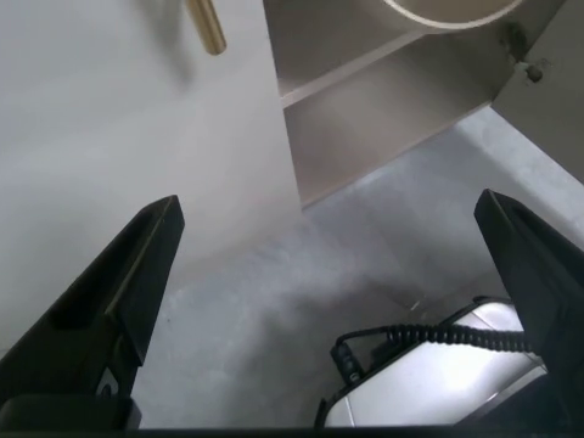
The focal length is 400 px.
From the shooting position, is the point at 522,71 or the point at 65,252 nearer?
the point at 65,252

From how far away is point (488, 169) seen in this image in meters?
0.761

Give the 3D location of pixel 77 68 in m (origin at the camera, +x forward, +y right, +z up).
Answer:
(0.210, -0.112, 0.078)

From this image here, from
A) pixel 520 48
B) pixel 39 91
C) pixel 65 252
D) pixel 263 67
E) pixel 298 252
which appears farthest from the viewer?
pixel 298 252

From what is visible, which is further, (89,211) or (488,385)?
(488,385)

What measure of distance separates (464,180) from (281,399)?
523 mm

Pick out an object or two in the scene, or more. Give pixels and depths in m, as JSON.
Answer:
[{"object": "grey floor", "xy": [316, 280], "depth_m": 0.717}]

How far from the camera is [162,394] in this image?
0.669m

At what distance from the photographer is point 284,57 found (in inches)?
15.99

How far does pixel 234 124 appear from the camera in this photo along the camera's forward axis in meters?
0.332

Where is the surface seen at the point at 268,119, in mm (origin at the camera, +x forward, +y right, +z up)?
(352, -21, 87)

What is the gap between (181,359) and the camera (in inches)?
26.98

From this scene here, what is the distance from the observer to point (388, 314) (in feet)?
2.272

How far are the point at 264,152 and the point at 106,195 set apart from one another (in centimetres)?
15.4

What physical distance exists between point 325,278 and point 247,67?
0.494m

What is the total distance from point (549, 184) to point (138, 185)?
2.453 ft

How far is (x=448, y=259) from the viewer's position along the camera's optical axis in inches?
28.22

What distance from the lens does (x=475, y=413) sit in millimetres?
433
